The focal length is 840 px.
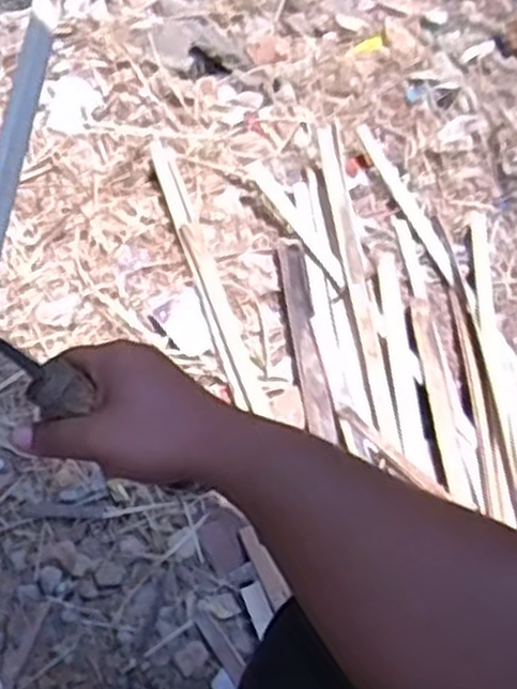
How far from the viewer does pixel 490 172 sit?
55.93 inches

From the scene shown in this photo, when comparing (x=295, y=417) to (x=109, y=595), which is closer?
(x=109, y=595)

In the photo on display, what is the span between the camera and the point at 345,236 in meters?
1.222

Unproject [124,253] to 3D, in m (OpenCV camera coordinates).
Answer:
(-0.187, -0.122, 1.197)

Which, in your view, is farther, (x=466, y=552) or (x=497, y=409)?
(x=497, y=409)

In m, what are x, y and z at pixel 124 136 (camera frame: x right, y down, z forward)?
(-0.208, -0.314, 1.359)

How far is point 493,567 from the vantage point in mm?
394

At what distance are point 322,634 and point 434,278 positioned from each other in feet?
2.990

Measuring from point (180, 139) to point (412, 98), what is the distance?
0.419 m

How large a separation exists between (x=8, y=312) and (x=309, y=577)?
781mm

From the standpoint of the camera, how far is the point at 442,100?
1.502m

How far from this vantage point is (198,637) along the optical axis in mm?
864

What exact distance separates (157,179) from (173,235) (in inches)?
3.96

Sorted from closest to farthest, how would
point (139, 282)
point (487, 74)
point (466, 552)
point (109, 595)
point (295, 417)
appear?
1. point (466, 552)
2. point (109, 595)
3. point (295, 417)
4. point (139, 282)
5. point (487, 74)

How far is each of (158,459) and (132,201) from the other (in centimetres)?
85.9

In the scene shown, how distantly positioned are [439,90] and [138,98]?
509 millimetres

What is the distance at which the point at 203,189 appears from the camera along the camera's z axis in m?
1.292

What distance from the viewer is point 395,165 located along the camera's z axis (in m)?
1.384

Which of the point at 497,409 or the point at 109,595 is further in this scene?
the point at 497,409

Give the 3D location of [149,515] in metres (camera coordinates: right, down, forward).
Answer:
(-0.125, 0.197, 0.942)

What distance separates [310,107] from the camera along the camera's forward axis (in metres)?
1.468

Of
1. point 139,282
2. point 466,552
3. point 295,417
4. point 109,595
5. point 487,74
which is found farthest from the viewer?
point 487,74

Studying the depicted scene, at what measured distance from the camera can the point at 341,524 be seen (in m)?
0.430
